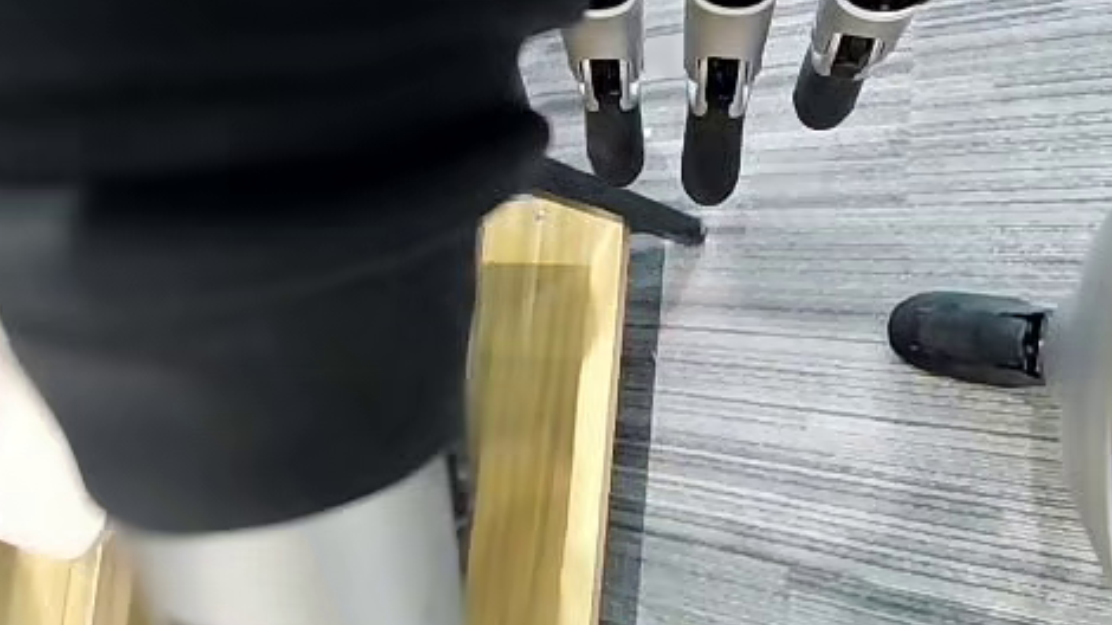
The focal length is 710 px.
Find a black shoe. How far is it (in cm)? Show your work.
Location: (971, 337)
Opposite edges: (962, 379), (972, 294)
Size in the image = √((972 - 962)² + (379 - 294)²) = 86 px
True size ≈ 6.2 cm
Depth = focal length × true size / size in the image = 710 × 6.2 / 86 = 51.2 cm
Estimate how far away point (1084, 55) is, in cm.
52.8
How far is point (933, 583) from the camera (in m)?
0.527
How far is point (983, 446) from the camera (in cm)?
52.3
